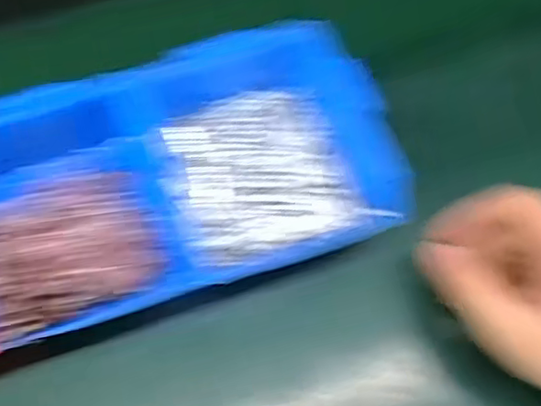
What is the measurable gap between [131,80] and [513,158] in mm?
799

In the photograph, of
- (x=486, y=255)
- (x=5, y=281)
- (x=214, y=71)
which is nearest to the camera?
(x=5, y=281)

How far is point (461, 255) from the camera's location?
35.7 cm

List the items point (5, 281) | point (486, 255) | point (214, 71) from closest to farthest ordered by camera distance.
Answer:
1. point (5, 281)
2. point (486, 255)
3. point (214, 71)

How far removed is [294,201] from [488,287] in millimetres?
119

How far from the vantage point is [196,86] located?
387 mm

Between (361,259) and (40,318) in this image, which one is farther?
(361,259)

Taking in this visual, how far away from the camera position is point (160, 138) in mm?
394

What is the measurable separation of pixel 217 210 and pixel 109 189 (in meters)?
0.069

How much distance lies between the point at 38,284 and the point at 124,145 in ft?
0.366

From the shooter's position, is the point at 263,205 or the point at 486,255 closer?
the point at 486,255

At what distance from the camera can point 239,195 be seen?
391mm

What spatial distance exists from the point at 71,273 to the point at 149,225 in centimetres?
6.0

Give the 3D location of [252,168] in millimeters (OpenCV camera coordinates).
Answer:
(-12, -22, 399)

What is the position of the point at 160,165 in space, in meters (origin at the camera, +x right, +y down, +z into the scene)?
(-0.071, -0.024, 0.390)

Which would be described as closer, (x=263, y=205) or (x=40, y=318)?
(x=40, y=318)

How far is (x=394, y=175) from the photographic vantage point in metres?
0.371

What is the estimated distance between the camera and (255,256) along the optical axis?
1.209ft

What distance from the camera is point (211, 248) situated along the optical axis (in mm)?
370

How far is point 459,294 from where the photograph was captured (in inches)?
14.12

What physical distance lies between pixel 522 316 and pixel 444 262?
0.049 metres

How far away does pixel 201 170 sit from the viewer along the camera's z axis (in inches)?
15.56

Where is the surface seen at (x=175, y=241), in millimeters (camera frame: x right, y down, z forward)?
(-59, 24, 371)
